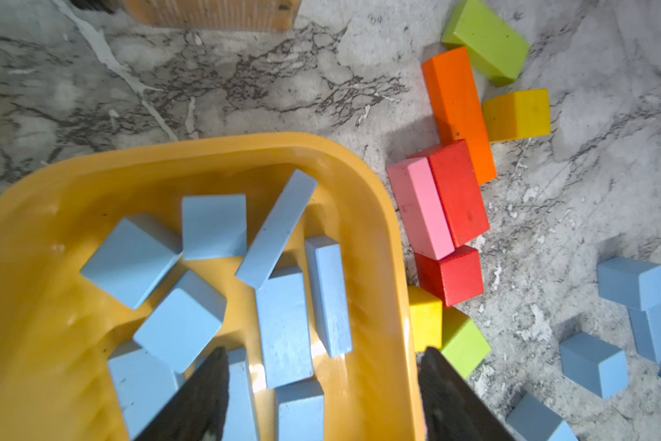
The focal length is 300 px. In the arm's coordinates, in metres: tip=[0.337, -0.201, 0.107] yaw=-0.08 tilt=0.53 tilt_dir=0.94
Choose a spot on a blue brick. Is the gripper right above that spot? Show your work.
Blue brick: at (282, 305)
Spot straight below the gripper: (281, 285)
Offset right in the image ≈ 0.001 m
Offset up in the image ≈ -0.010 m
Image right, in the arm's axes = (cos(yaw), sin(yaw)) = (cos(-0.08), sin(-0.08)) = (0.997, -0.080)
Image up, in the arm's axes = (-sin(yaw), cos(yaw)) = (0.080, 0.997)
Move = offset right * image right + offset up * image up = 0.001 * (0.997, -0.080) + (-0.010) * (0.080, 0.997) = (0.000, -0.010) m
New position = tip + move = (0.337, -0.201) + (0.000, -0.010) = (0.337, -0.211) m
Distance to move = sqrt(0.000^2 + (-0.010)^2) = 0.010 m
Lined up (within 0.02 m)? 0.010 < 0.02, so yes
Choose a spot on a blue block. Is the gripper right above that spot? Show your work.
Blue block: at (138, 253)
Spot straight below the gripper: (281, 285)
Offset right in the image ≈ -0.067 m
Offset up in the image ≈ 0.025 m
Image right, in the arm's axes = (cos(yaw), sin(yaw)) = (cos(-0.08), sin(-0.08)) = (0.997, -0.080)
Image up, in the arm's axes = (-sin(yaw), cos(yaw)) = (0.080, 0.997)
Move = offset right * image right + offset up * image up = -0.067 * (0.997, -0.080) + 0.025 * (0.080, 0.997) = (-0.065, 0.030) m
New position = tip + move = (0.337, -0.201) + (-0.065, 0.030) = (0.272, -0.171) m
Distance to move = sqrt((-0.065)^2 + 0.030^2) = 0.072 m
Lined up (within 0.02 m)? 0.072 >= 0.02, so no
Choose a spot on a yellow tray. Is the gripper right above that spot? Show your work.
Yellow tray: at (37, 327)
Spot straight below the gripper: (281, 285)
Offset right in the image ≈ -0.103 m
Offset up in the image ≈ -0.001 m
Image right, in the arm's axes = (cos(yaw), sin(yaw)) = (cos(-0.08), sin(-0.08)) = (0.997, -0.080)
Image up, in the arm's axes = (-sin(yaw), cos(yaw)) = (0.080, 0.997)
Move = offset right * image right + offset up * image up = -0.103 * (0.997, -0.080) + (-0.001) * (0.080, 0.997) = (-0.103, 0.007) m
New position = tip + move = (0.337, -0.201) + (-0.103, 0.007) = (0.234, -0.194) m
Distance to move = sqrt((-0.103)^2 + 0.007^2) = 0.103 m
Lined up (within 0.02 m)? 0.103 >= 0.02, so no
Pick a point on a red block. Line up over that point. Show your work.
Red block: at (450, 277)
Spot straight below the gripper: (281, 285)
Offset right in the image ≈ 0.103 m
Offset up in the image ≈ -0.001 m
Image right, in the arm's axes = (cos(yaw), sin(yaw)) = (cos(-0.08), sin(-0.08)) = (0.997, -0.080)
Image up, in the arm's axes = (-sin(yaw), cos(yaw)) = (0.080, 0.997)
Move = offset right * image right + offset up * image up = 0.103 * (0.997, -0.080) + (-0.001) * (0.080, 0.997) = (0.103, -0.009) m
New position = tip + move = (0.337, -0.201) + (0.103, -0.009) = (0.440, -0.210) m
Distance to move = sqrt(0.103^2 + (-0.009)^2) = 0.103 m
Lined up before the move (within 0.02 m)? 0.103 >= 0.02, so no
